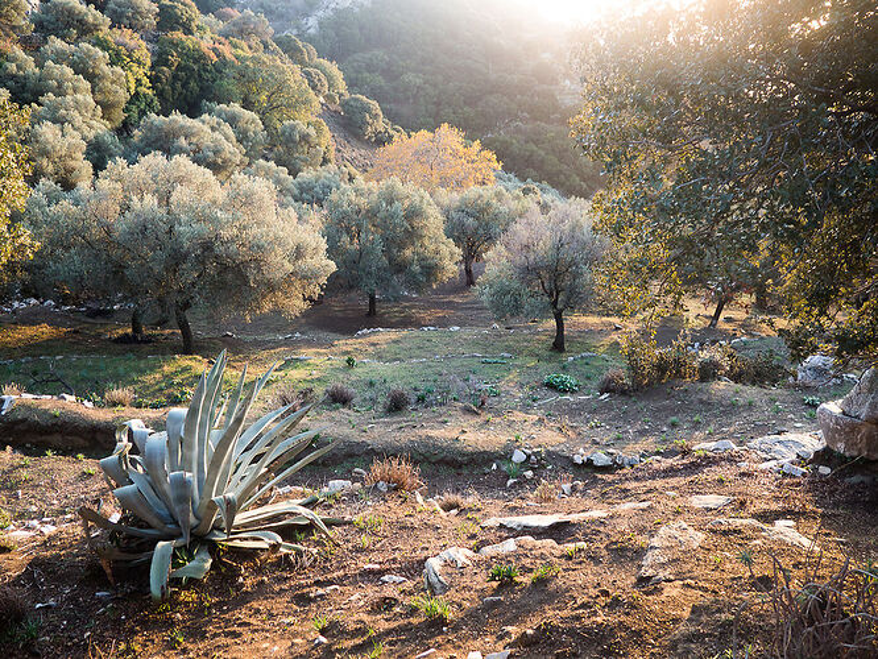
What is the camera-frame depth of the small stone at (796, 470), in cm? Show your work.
Edges: (781, 467), (808, 473)
Real span parallel to the image plane: about 31.0 cm
Apparent span = sqrt((808 - 781)^2 + (473 - 467)^2) = 28 px
Focal length: about 480 px
Depth = focal length * real span / apparent span = 480 * 31.0 / 28 = 531.4 cm
